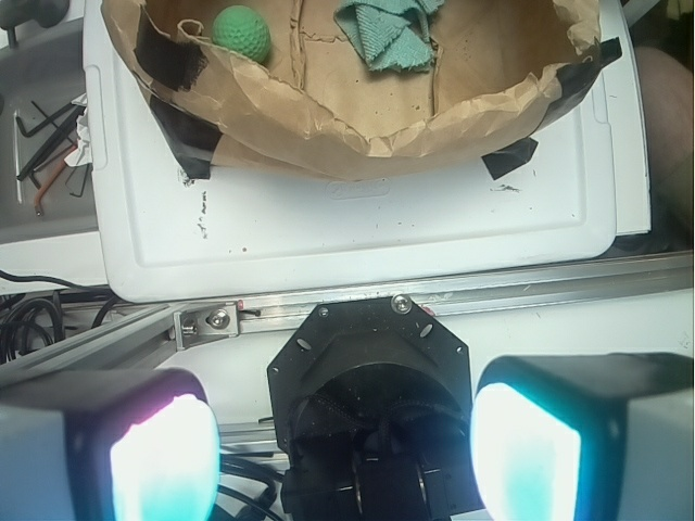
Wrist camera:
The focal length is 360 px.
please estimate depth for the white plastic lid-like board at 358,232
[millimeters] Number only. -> 270
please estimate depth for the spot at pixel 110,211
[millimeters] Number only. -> 282
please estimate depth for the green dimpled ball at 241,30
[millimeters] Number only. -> 228
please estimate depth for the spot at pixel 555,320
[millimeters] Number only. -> 279
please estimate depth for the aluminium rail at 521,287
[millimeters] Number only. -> 274
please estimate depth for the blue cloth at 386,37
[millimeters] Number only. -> 234
